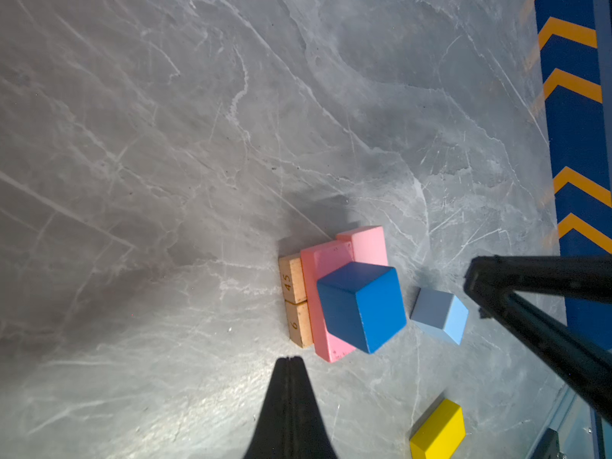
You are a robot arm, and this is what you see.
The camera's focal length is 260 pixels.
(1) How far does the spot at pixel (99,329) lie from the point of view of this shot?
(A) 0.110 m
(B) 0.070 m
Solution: A
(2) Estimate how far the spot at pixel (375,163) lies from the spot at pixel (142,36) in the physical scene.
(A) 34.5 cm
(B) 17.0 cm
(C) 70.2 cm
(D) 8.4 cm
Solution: B
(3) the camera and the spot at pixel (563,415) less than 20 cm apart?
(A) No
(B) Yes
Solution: A
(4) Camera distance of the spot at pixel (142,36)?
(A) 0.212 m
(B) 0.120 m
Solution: B
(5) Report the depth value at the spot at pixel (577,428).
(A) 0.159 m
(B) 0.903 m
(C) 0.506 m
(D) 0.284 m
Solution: C
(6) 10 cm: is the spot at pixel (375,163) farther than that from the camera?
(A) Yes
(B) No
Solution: A
